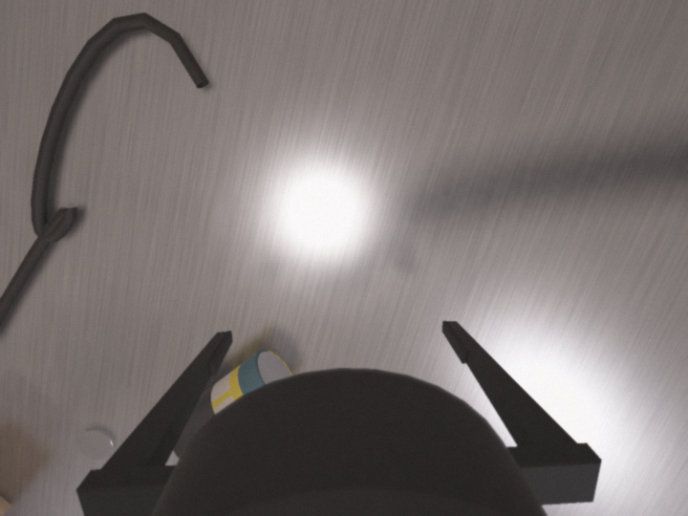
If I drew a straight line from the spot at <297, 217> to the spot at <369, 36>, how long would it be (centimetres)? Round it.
~9 centimetres
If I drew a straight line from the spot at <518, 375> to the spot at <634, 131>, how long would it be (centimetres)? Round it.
~14 centimetres
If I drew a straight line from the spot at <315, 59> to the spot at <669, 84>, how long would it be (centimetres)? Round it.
~17 centimetres
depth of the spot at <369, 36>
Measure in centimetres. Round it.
17 centimetres or so.
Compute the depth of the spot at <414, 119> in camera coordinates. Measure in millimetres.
176 millimetres.
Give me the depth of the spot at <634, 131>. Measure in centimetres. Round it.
Looks like 18 centimetres.
